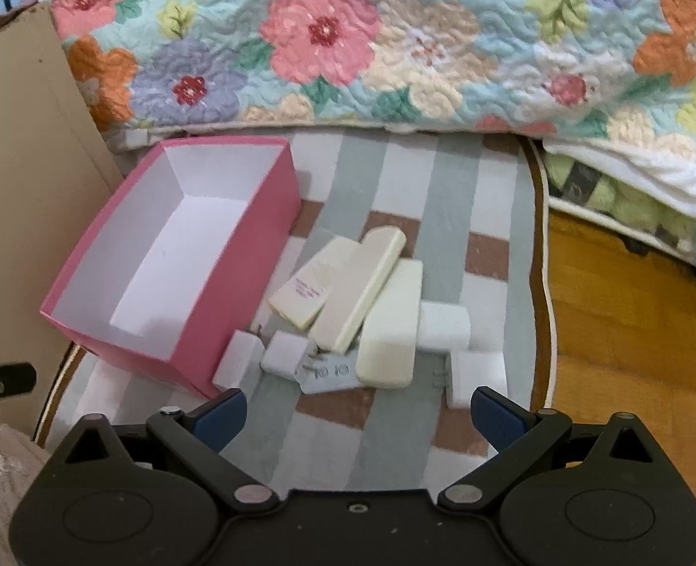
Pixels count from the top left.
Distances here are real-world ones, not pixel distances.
Question: What is the Euclidean distance between the spot at column 189, row 104 and the spot at column 296, row 350? Round it.
Answer: 36 cm.

Question: Compare the spot at column 189, row 104 with the spot at column 309, row 396: which one is closer to the camera?
Answer: The spot at column 309, row 396.

Question: Give me the range from the camera to the spot at column 387, row 369. Round it.
Answer: 30 cm.

Question: How far is the spot at column 382, row 367 away from the spot at column 309, row 396? Round it.
Answer: 8 cm.

